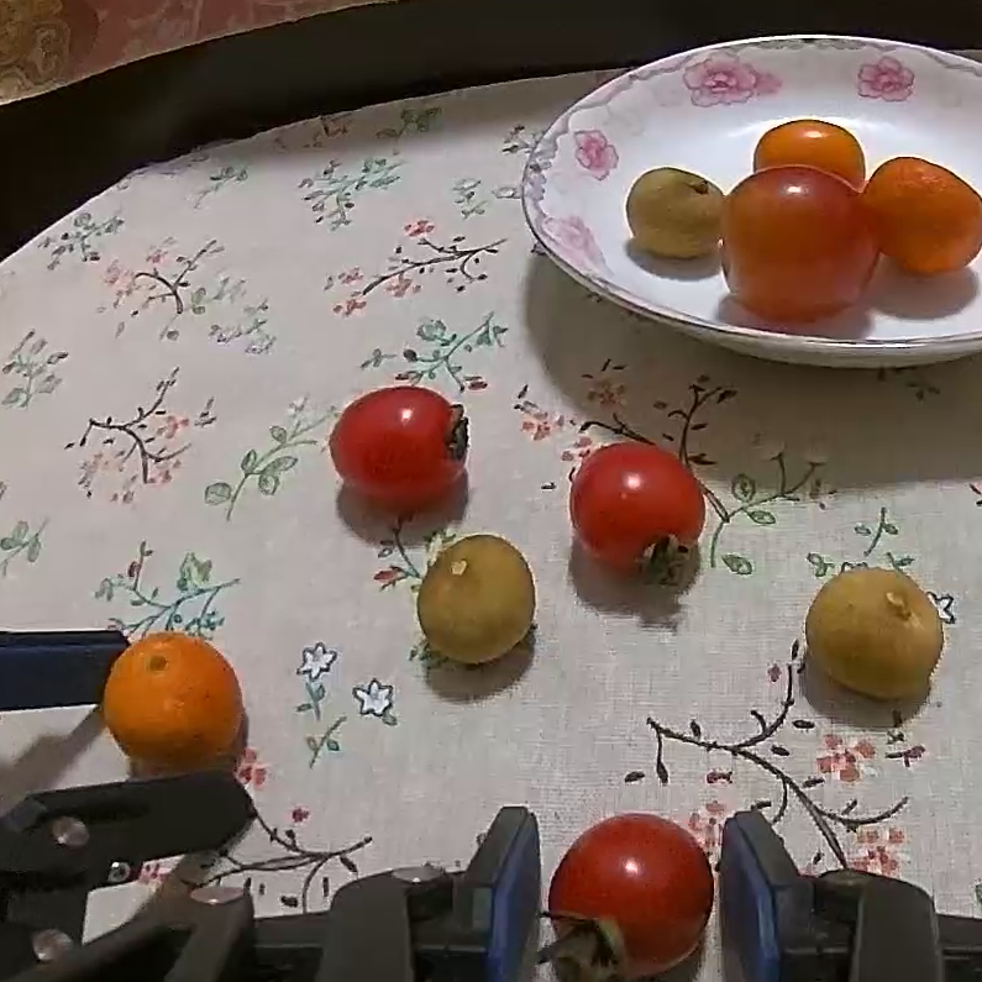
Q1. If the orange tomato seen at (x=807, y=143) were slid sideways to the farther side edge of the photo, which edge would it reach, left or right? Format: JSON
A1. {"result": "left"}

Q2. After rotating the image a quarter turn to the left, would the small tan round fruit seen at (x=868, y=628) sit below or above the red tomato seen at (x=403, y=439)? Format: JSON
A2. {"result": "above"}

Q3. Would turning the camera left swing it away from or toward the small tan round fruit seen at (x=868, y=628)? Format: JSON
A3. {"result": "away from"}

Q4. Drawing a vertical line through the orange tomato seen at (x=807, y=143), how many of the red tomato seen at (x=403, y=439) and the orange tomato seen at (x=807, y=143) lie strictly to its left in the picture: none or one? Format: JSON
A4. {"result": "one"}

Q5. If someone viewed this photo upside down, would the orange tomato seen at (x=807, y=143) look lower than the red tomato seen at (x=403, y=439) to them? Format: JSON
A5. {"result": "yes"}

